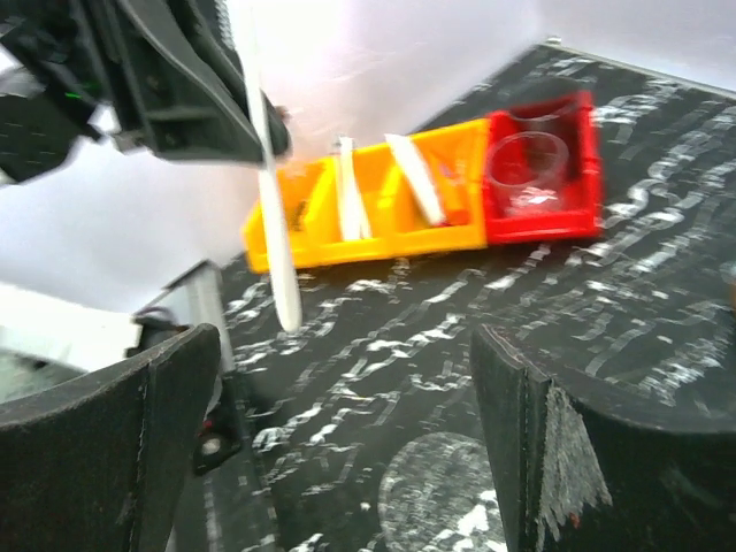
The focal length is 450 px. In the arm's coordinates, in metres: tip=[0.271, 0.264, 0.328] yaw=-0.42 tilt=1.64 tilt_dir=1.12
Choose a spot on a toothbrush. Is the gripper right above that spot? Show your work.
Toothbrush: at (284, 284)
Spot straight below the gripper: (522, 545)
Offset right in the image ≈ -0.062 m
Offset up in the image ≈ 0.086 m
Image right, in the arm's axes = (cos(yaw), sin(yaw)) = (cos(-0.42), sin(-0.42)) = (0.913, -0.408)
Image up, in the arm's axes = (-sin(yaw), cos(yaw)) = (0.408, 0.913)
Move = offset right × image right + offset up × image up = -0.062 × (0.913, -0.408) + 0.086 × (0.408, 0.913) = (-0.022, 0.104) m
New position = tip + move = (0.271, 0.264) + (-0.022, 0.104) = (0.249, 0.368) m
Length of the move = √((-0.022)² + 0.104²) = 0.106 m
Lined up (within 0.02 m)? 0.106 ≥ 0.02, so no
